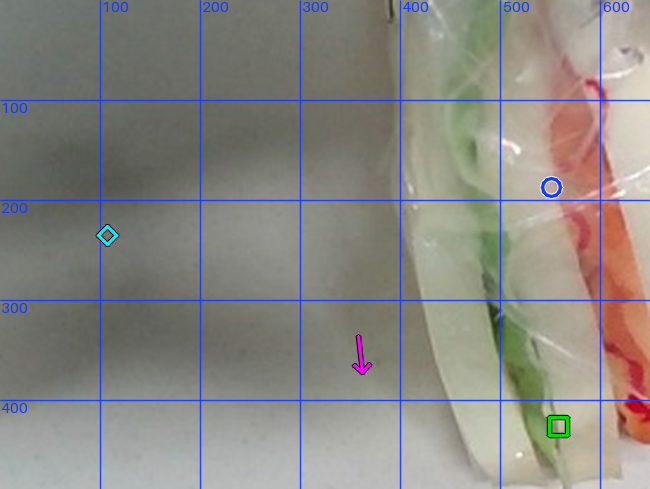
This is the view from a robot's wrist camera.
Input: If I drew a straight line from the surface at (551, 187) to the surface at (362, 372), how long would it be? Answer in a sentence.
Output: The surface at (551, 187) and the surface at (362, 372) are 71 millimeters apart.
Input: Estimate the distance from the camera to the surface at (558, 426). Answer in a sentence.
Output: The camera depth at the surface at (558, 426) is 167 millimeters.
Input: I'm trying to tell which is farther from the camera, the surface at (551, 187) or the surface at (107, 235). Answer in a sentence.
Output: Measured from the camera, the farther of the surface at (551, 187) and the surface at (107, 235) is the surface at (107, 235).
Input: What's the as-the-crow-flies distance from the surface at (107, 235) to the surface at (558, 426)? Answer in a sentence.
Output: The Euclidean distance from the surface at (107, 235) to the surface at (558, 426) measures 107 millimeters.
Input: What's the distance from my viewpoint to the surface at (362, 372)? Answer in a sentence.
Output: In camera coordinates, the surface at (362, 372) has a depth of 196 millimeters.
